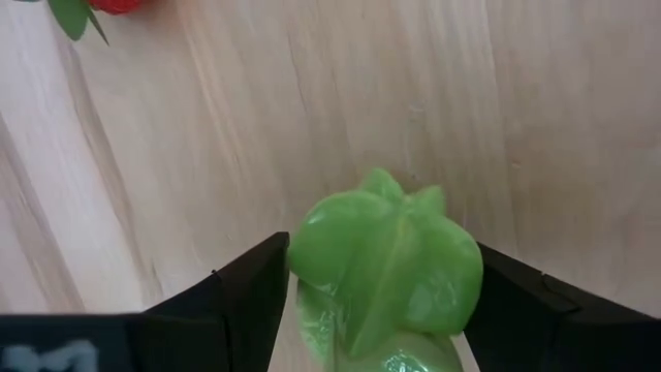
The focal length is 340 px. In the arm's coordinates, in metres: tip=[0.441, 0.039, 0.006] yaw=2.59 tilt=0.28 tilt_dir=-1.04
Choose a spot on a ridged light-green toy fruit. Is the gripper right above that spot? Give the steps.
Ridged light-green toy fruit: at (384, 264)
Spot straight below the gripper: (364, 244)
Offset right in the image ≈ 0.009 m
Offset up in the image ≈ 0.009 m (measured parallel to the ground, though from here the point appears below the landing spot)
Image right, in the arm's axes = (cos(yaw), sin(yaw)) = (cos(2.59), sin(2.59)) = (-0.852, 0.524)
Image up, in the arm's axes = (-sin(yaw), cos(yaw)) = (-0.524, -0.852)
Move = offset right × image right + offset up × image up = 0.009 × (-0.852, 0.524) + 0.009 × (-0.524, -0.852) = (-0.012, -0.003) m
New position = tip + move = (0.441, 0.039) + (-0.012, -0.003) = (0.429, 0.036) m
Distance to move = √((-0.012)² + (-0.003)²) = 0.012 m
Lined up (within 0.02 m)? 0.012 < 0.02, so yes
